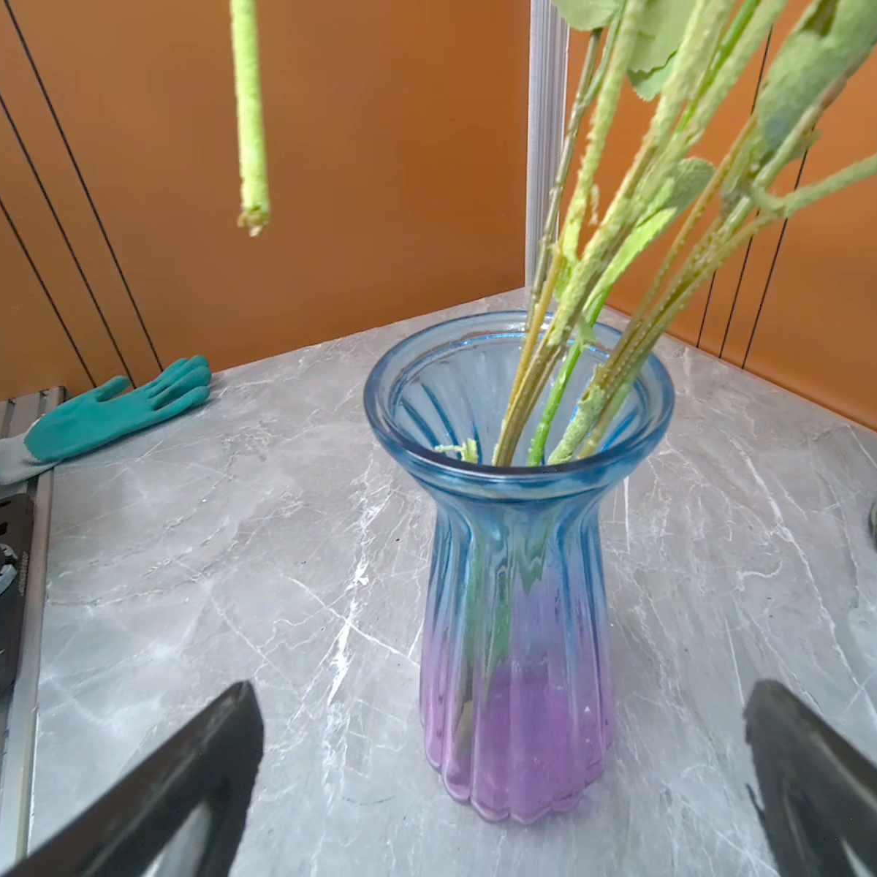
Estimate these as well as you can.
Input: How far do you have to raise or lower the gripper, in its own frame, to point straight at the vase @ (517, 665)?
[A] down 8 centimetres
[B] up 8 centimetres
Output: A
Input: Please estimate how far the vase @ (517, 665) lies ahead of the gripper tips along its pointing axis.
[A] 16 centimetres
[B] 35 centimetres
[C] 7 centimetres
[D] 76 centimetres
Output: C
